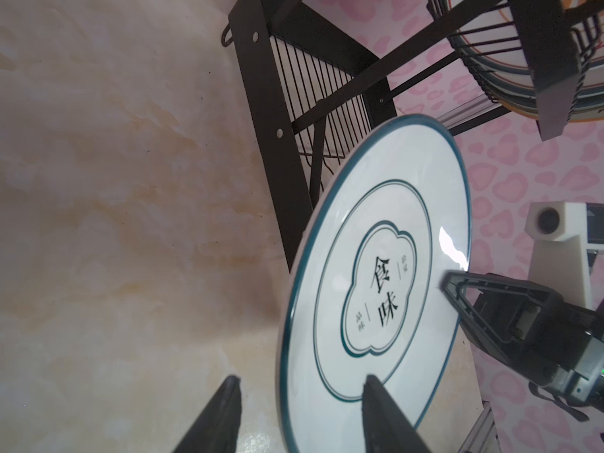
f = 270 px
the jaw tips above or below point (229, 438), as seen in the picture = above
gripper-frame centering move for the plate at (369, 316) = right by 4.4 cm, down by 2.5 cm
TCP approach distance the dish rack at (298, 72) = 37.6 cm
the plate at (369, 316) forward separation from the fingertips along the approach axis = 6.3 cm
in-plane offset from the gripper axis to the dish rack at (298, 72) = right by 0.4 cm, up by 11.5 cm
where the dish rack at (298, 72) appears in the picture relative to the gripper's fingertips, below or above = above
